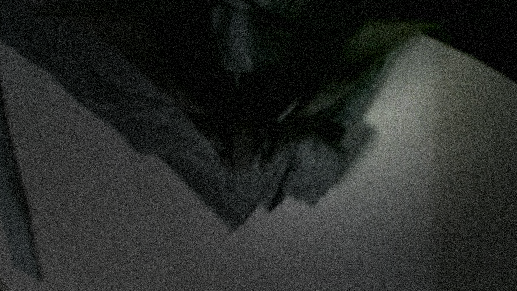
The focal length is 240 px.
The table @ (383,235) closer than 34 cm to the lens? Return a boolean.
True

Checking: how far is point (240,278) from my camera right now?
About 19.4 cm

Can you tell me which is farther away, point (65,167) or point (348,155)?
Point (65,167)

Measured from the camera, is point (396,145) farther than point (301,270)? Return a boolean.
False

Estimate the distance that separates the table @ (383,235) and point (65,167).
About 31.6 cm

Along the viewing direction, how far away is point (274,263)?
About 18.0 cm

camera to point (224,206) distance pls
About 18.3 cm

